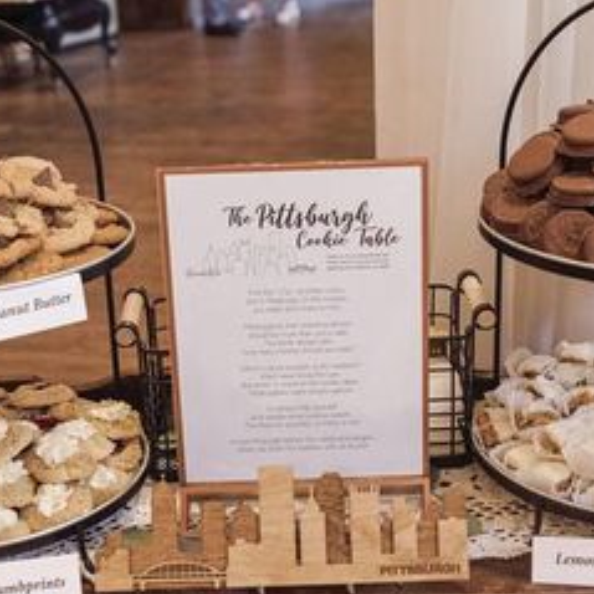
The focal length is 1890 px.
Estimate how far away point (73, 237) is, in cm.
161.8
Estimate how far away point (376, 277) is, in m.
1.603
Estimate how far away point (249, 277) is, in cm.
159.9
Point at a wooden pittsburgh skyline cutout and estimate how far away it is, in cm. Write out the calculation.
Location: (292, 540)
Edges: (98, 560), (466, 530)
Size in pixels = sqrt((466 - 98)^2 + (560 - 530)^2) = 369 px
Physical size: about 30.3 cm
Depth = focal length * physical size / size in pixels = 1890 * 30.3 / 369 = 155.2 cm
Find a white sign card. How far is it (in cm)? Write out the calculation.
Location: (299, 319)
Edges: (289, 165), (306, 478)
Size in pixels = sqrt((306 - 289)^2 + (478 - 165)^2) = 313 px
Physical size: about 26.8 cm
Depth = focal length * physical size / size in pixels = 1890 * 26.8 / 313 = 161.8 cm
